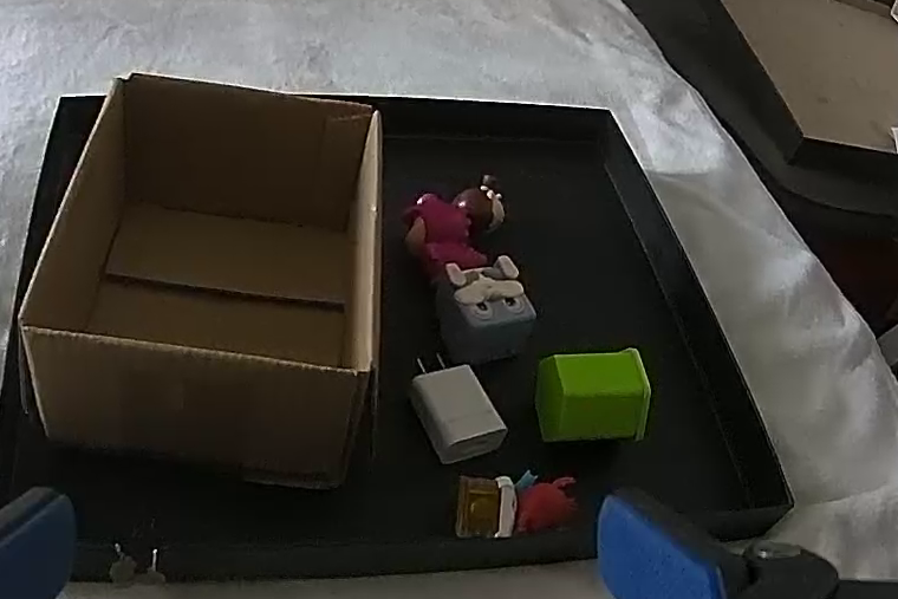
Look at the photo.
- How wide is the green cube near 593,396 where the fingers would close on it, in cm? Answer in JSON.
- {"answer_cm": 6}
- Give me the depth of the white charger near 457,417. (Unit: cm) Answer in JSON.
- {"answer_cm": 42}
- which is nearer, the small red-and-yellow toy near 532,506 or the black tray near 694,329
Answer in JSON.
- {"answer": "small red-and-yellow toy"}
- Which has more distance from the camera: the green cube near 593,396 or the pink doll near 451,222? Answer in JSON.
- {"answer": "pink doll"}
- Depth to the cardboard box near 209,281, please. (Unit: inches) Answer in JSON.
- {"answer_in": 19}
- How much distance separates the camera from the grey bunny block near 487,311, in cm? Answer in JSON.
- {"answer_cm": 45}
